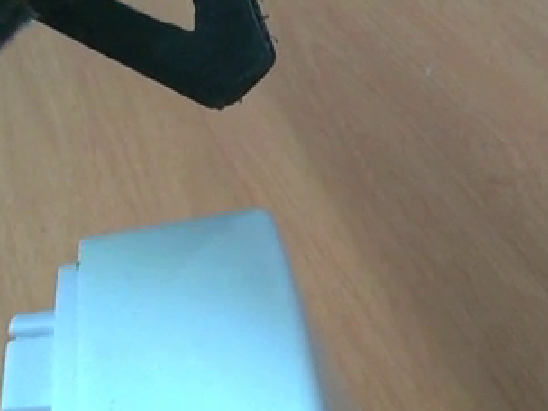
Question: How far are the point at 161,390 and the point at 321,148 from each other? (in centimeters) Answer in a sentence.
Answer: Measured point to point, the point at 161,390 and the point at 321,148 are 34.1 cm apart.

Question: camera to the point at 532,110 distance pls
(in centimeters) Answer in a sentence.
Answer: The camera is separated from the point at 532,110 by 42.1 cm.

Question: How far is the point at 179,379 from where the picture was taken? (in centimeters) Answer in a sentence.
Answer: The point at 179,379 sits 7.3 cm from the camera.

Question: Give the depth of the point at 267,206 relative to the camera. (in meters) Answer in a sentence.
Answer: The distance from the camera to the point at 267,206 is 0.374 m.

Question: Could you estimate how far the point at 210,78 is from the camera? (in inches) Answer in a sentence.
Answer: From the viewpoint of this photo, the point at 210,78 is 5.2 in away.

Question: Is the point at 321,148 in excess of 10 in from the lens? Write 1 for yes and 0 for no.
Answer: 1

